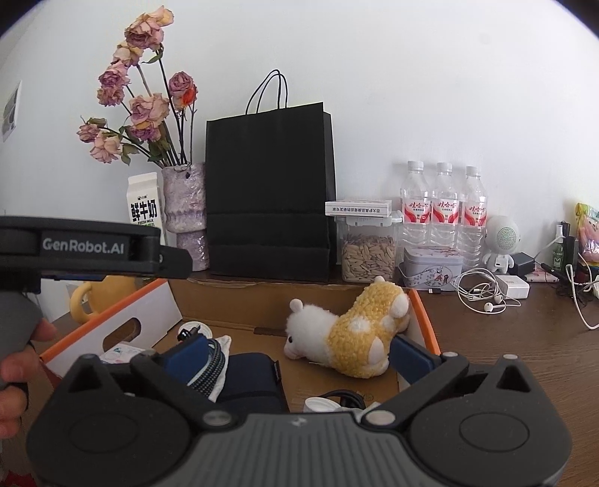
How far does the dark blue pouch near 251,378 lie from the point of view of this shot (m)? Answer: approximately 0.223 meters
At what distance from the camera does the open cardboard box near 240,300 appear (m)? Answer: approximately 0.345 meters
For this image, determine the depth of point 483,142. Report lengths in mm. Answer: approximately 450 millimeters
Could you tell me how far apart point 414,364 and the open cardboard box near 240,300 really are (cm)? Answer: approximately 27.3 centimeters
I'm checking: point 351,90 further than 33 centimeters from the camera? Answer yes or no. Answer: yes
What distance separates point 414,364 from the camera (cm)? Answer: approximately 10.0 centimeters
